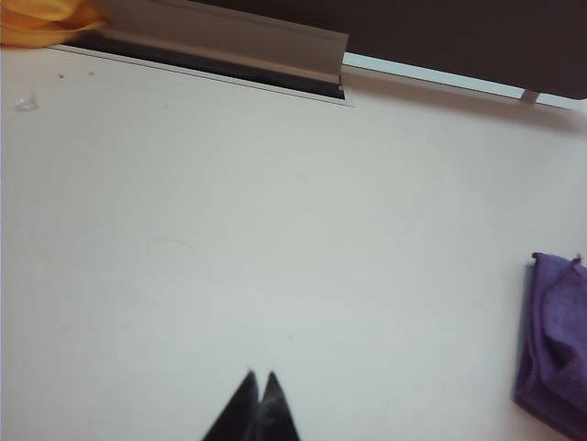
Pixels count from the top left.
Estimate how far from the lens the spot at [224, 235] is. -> 29.8 centimetres.
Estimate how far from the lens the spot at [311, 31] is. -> 57.3 centimetres.
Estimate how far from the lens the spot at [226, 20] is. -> 56.5 centimetres.
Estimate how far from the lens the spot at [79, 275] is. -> 24.8 centimetres.
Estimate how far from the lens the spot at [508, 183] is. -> 44.3 centimetres.
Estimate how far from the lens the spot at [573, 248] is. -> 37.1 centimetres.
